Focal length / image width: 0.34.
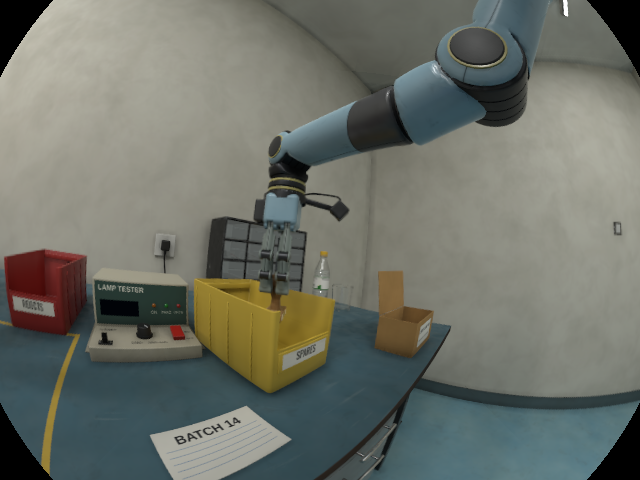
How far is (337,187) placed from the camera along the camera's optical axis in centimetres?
145.7

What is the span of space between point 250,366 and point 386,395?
0.200 m

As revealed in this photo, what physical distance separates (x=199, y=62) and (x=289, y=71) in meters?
0.607

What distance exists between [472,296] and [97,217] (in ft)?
6.458

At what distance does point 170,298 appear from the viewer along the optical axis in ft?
1.094

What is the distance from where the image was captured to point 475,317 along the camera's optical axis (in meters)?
1.105

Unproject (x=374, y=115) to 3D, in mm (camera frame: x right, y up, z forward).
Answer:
(58, 132, 199)

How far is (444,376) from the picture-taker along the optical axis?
1153mm

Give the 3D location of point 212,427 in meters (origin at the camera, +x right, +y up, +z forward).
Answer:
(-0.113, -0.197, 0.146)

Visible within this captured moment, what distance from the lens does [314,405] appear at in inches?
8.84

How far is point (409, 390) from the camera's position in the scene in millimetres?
266

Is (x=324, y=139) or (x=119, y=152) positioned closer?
(x=324, y=139)

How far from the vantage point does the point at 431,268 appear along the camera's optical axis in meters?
1.374

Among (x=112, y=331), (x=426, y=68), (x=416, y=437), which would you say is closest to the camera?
(x=426, y=68)

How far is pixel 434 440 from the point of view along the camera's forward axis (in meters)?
0.682

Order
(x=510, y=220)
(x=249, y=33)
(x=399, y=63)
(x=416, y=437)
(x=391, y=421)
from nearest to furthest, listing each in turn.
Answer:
(x=391, y=421), (x=416, y=437), (x=249, y=33), (x=510, y=220), (x=399, y=63)

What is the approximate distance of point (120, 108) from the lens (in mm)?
470

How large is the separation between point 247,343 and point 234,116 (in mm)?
1003

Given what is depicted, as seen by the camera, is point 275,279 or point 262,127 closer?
point 275,279

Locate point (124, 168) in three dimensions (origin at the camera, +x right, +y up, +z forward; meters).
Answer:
(-0.724, 0.265, 0.537)

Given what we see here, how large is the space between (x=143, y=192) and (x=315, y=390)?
841 mm

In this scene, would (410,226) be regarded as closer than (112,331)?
No

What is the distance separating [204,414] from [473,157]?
180.2cm
